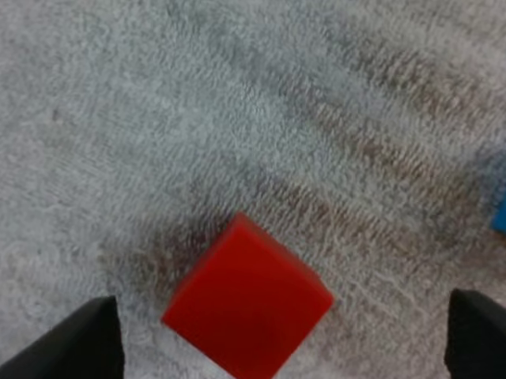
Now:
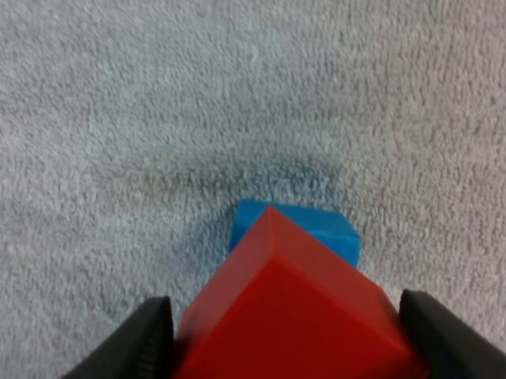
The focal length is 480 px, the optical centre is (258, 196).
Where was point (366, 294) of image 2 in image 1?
on the gripper
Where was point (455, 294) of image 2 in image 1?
out of view
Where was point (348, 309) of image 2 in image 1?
on the gripper
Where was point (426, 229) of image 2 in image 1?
out of view
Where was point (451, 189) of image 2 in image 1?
out of view
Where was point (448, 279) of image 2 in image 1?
out of view
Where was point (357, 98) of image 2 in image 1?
out of view
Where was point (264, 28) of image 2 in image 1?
out of view
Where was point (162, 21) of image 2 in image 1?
out of view
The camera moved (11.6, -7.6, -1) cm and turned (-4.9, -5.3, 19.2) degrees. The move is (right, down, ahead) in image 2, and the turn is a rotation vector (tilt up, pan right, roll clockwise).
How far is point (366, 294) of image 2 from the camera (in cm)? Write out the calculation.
Same point in image 1: it moves with the camera, so can't triangulate
Depth by eye: about 11.1 cm
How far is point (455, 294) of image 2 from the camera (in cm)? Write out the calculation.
Same point in image 1: out of view, so can't triangulate
Depth by eye: about 19.6 cm
